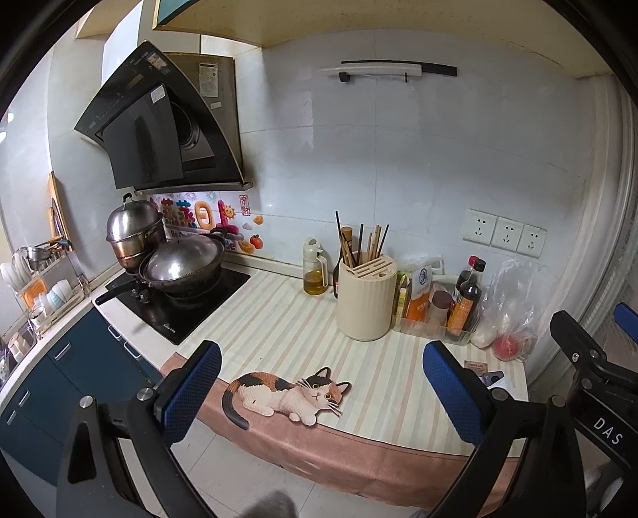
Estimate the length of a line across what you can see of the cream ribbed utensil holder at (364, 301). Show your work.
True size ≈ 13.9 cm
Edges: (338, 295), (393, 299)
Apparent size = √((393 − 338)² + (299 − 295)²) = 55 px
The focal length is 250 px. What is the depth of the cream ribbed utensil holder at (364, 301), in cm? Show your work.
Distance from the camera = focal length × true size ÷ apparent size = 250 × 13.9 ÷ 55 = 63.2 cm
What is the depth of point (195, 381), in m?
0.081
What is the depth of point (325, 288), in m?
0.834
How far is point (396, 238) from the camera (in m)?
0.694
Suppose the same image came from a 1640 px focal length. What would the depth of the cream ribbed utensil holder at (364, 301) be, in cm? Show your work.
Distance from the camera = focal length × true size ÷ apparent size = 1640 × 13.9 ÷ 55 = 414.5 cm
